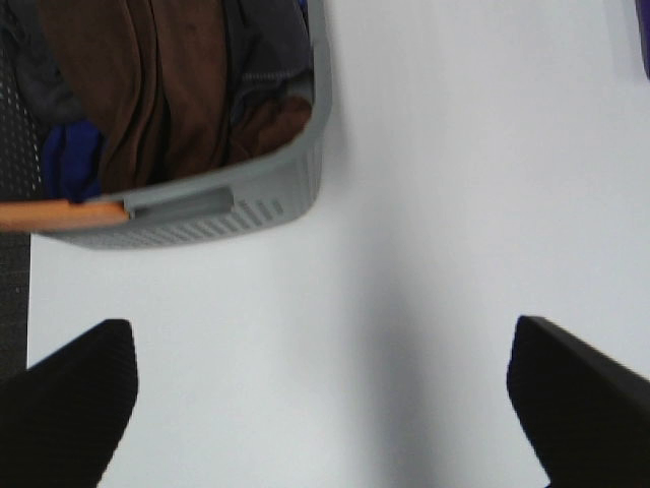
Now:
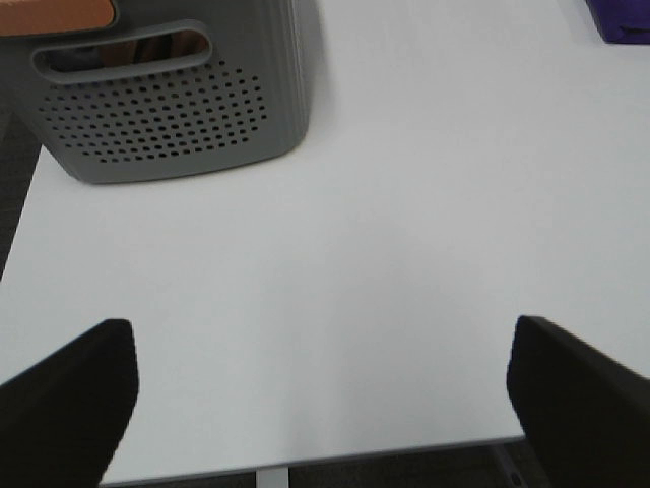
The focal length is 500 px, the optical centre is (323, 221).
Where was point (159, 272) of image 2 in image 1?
[184, 357]
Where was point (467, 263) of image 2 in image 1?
[475, 357]
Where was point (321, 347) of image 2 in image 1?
[341, 440]
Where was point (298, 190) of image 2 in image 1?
[313, 264]
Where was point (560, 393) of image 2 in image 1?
on the gripper
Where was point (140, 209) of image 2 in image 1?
[154, 282]
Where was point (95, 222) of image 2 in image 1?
[110, 296]
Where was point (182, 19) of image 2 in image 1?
[203, 200]
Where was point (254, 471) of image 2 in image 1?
out of view
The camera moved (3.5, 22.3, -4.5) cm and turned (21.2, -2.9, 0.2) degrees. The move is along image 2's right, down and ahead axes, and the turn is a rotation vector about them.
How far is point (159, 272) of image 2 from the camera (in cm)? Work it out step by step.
Match in image 1: (184, 357)
Lens distortion: small
Without the rotation = (184, 357) rotated by (-21.2, 2.9, -0.2) degrees = (188, 586)
Parallax in y = 586 - 272 = 314 px
Pixels from centre = 586 - 221 = 365 px
Depth = (focal length · move down - pixels from centre · move ahead) / parallax = (500 · 22.3 - 365 · (-4.5)) / 314 = (11150 - (-1642.5)) / 314 = 12792.5 / 314 = 40.7 cm
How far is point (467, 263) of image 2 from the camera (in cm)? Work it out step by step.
Match in image 1: (475, 357)
Lens distortion: small
Without the rotation = (475, 357) rotated by (-21.2, 2.9, -0.2) degrees = (538, 595)
Parallax in y = 595 - 263 = 332 px
Pixels from centre = 595 - 221 = 374 px
Depth = (focal length · move down - pixels from centre · move ahead) / parallax = (500 · 22.3 - 374 · (-4.5)) / 332 = (11150 - (-1683)) / 332 = 12833 / 332 = 38.7 cm
